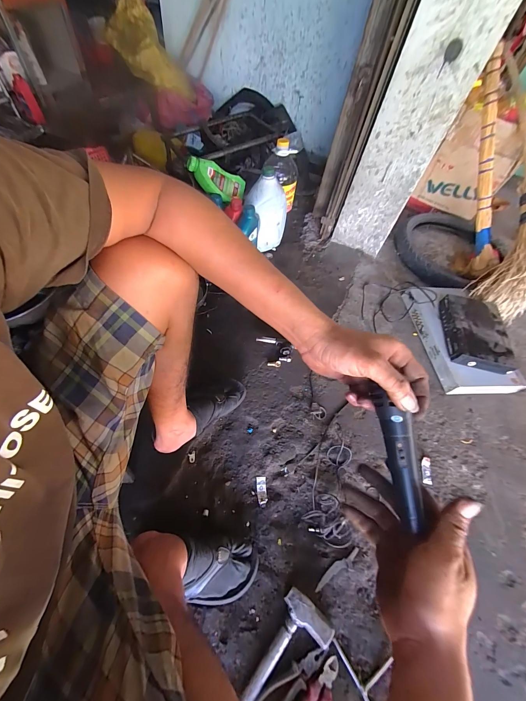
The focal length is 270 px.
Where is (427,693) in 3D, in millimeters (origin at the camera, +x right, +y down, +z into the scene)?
(125, 264, 216)

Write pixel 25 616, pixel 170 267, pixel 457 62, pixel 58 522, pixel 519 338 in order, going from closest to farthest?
1. pixel 25 616
2. pixel 58 522
3. pixel 170 267
4. pixel 457 62
5. pixel 519 338

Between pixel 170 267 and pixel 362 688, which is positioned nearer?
pixel 170 267

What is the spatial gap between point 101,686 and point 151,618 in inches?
2.57

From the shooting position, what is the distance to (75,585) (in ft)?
0.96

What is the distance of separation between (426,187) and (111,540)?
181.9 centimetres

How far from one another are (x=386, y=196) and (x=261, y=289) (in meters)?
0.99

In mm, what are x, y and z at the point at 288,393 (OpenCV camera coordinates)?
(71, 134, 848)

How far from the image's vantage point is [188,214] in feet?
1.05

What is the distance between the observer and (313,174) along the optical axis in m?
1.55

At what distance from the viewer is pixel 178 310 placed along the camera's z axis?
381 millimetres

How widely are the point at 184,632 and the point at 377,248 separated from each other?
1318mm

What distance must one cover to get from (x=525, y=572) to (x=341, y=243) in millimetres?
1202

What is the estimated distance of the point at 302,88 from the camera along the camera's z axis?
1.38m

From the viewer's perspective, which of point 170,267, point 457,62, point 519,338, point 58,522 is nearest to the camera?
point 58,522

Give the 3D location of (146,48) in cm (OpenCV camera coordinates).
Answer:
(-53.3, -135.7, 118.5)

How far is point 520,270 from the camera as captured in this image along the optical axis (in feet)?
3.25

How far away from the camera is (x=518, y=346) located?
43.06 inches

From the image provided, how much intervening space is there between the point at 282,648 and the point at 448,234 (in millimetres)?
1696

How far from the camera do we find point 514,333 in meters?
1.12

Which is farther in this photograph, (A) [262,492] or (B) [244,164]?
(B) [244,164]

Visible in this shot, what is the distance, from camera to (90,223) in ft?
0.80

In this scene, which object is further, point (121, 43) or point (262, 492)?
point (121, 43)
